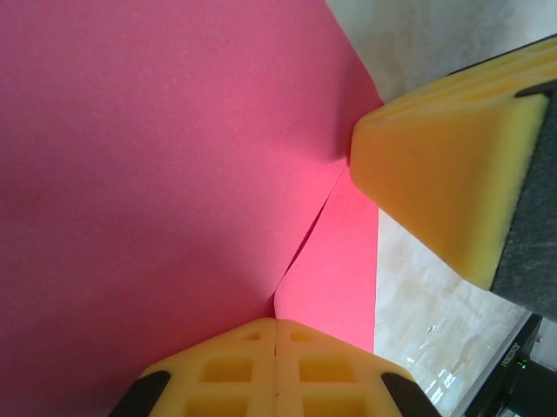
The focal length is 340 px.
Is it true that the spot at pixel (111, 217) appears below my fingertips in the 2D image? No
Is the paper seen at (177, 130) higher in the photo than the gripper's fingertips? Yes
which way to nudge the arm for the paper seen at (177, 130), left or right Left
